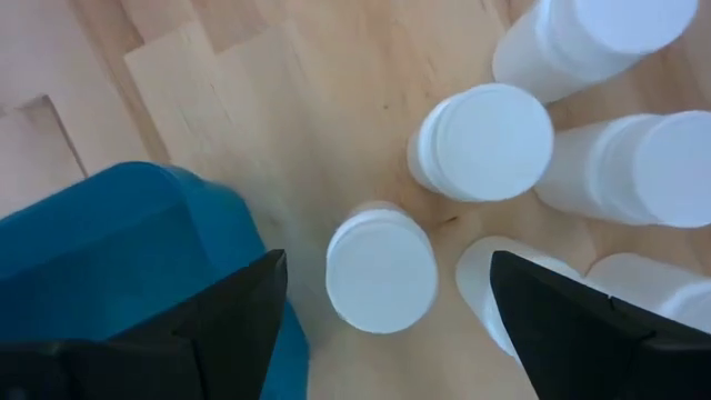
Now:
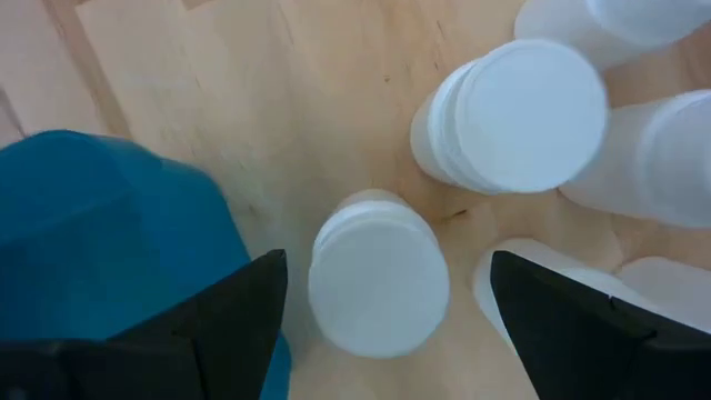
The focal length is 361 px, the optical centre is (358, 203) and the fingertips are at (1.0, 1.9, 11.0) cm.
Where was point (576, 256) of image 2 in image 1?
[552, 253]
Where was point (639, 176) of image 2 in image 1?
[591, 184]
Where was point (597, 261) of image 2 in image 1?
[572, 258]
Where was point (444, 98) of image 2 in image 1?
[430, 128]
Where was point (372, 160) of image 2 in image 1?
[374, 175]
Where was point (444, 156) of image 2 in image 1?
[432, 173]
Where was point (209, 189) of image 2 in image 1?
[237, 202]
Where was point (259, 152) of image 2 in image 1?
[278, 170]
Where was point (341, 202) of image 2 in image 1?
[350, 212]
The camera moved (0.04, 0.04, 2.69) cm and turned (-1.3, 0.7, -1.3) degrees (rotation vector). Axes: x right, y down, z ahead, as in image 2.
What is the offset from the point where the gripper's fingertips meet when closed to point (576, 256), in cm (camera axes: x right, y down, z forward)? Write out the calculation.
Match in image 1: (552, 253)
Lens distortion: small
Without the rotation = (552, 253) rotated by (1.3, -0.7, 1.3) degrees = (545, 249)
Shift in x = 545 − 576 = -31 px
Pixels from centre = 545 − 358 = 187 px
Depth = (focal length × move right − pixels from centre × move ahead) / shift = (361 × 0.04 − 187 × 2.69) / (-31) = (14.44 − 503.03) / (-31) = -488.59 / (-31) = 15.8 cm
Right of the camera = (x − centre x) × depth / focal length = (576 − 358) × 15.8 / 361 = 9.5 cm
Down from the camera = (y − centre y) × depth / focal length = (256 − 203) × 15.8 / 361 = 2.3 cm
From the fingertips = (right, down, depth) − fingertips = (9.5, 2.3, 15.8) − (1.0, 1.9, 11.0) = (8.5, 0.4, 4.8) cm
Would closing now pinch that exact spot? no
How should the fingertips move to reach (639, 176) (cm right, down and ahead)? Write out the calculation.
Match in image 1: (591, 184)
Lens distortion: small
Without the rotation = (591, 184) rotated by (1.3, -0.7, 1.3) degrees = (586, 181)
Shift in x = 586 − 639 = -53 px
Pixels from centre = 586 − 358 = 228 px
Depth = (focal length × move right − pixels from centre × move ahead) / shift = (361 × 0.04 − 228 × 2.69) / (-53) = (14.44 − 613.32) / (-53) = -598.88 / (-53) = 11.3 cm
Right of the camera = (x − centre x) × depth / focal length = (639 − 358) × 11.3 / 361 = 8.8 cm
Down from the camera = (y − centre y) × depth / focal length = (176 − 203) × 11.3 / 361 = -0.8 cm
From the fingertips = (right, down, depth) − fingertips = (8.8, -0.8, 11.3) − (1.0, 1.9, 11.0) = (7.8, -2.7, 0.3) cm
Would closing now pinch that exact spot? no
